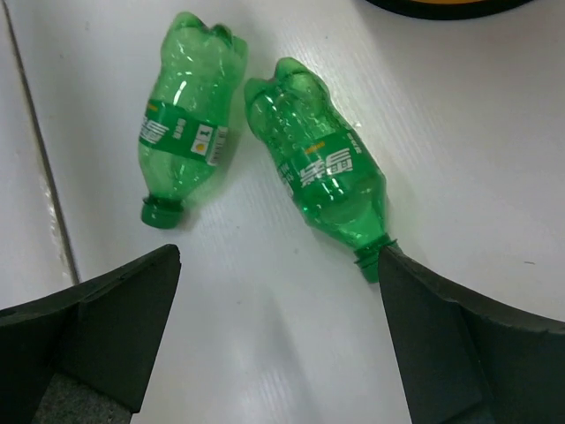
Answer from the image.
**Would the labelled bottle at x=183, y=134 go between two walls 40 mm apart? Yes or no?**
No.

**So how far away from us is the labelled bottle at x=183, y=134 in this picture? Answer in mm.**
246 mm.

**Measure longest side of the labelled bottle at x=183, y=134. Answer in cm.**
15.5 cm.

